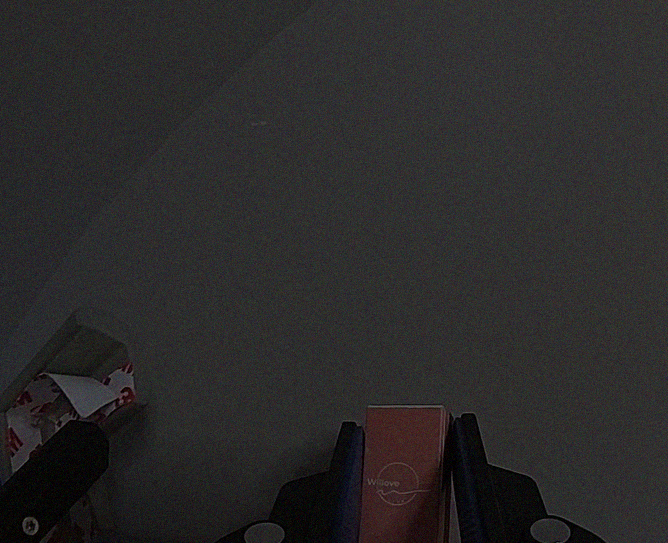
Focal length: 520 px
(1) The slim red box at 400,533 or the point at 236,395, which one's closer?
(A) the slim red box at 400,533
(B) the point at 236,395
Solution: A
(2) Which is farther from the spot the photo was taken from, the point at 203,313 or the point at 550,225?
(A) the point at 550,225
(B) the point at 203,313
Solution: B
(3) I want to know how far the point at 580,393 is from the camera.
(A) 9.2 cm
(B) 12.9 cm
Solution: B
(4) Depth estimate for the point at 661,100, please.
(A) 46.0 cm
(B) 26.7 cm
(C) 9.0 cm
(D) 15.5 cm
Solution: D
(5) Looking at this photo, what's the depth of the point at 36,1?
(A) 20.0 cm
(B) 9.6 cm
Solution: A
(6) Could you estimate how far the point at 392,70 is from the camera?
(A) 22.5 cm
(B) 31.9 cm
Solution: A
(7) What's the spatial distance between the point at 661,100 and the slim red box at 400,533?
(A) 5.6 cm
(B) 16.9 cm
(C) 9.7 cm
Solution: B
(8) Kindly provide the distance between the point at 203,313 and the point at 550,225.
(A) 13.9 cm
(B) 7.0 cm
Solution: A
